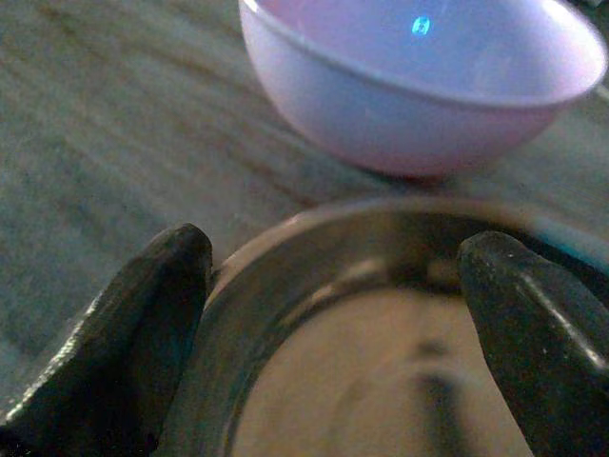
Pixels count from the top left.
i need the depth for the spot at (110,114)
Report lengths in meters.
That's 0.168 m.
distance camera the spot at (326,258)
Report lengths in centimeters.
Approximately 12.4 cm.
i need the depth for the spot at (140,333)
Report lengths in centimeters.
About 6.2 cm.
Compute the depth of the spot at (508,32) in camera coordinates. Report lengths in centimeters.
Close to 17.4 cm.
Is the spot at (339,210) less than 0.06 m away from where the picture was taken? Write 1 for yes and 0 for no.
0
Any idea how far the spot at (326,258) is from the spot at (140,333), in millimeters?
Somewhere around 71 mm.
